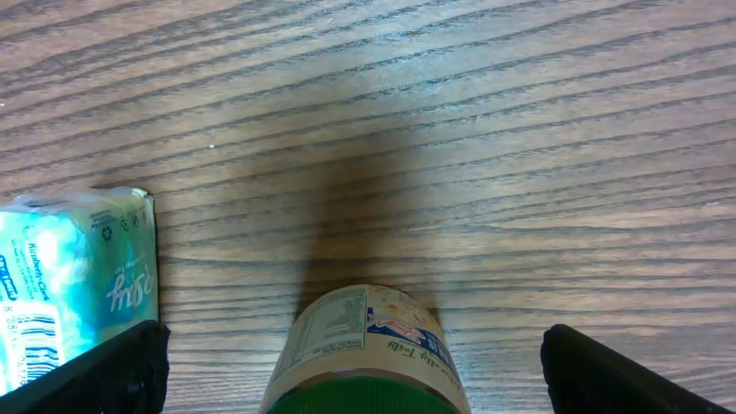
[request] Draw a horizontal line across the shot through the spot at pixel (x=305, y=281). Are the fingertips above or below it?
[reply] In the shot, the fingertips are below the spot at pixel (x=305, y=281).
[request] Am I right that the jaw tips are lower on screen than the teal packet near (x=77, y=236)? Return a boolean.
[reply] True.
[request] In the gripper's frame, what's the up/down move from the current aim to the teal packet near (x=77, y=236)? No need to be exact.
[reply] That's 2cm up, gripper frame.
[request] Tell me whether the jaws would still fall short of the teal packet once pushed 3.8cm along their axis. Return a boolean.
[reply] false
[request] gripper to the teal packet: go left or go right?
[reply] Left, I think.
